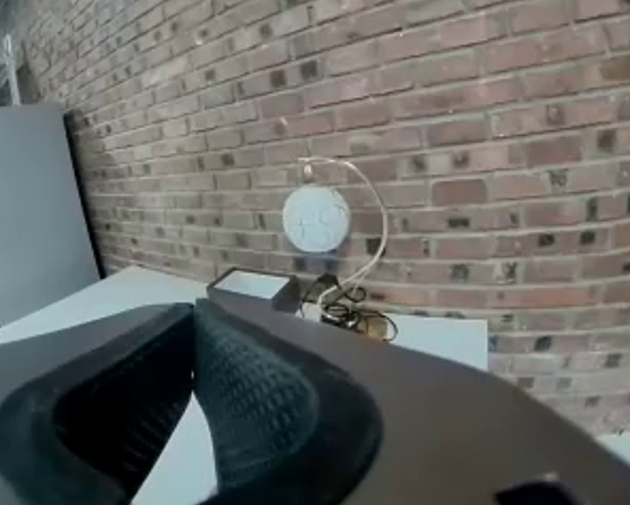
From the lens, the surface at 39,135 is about 879mm away.
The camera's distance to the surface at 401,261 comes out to 761mm.
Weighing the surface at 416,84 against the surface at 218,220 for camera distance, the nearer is the surface at 416,84.
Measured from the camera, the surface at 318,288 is 870mm away.
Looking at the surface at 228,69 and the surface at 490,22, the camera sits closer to the surface at 490,22.
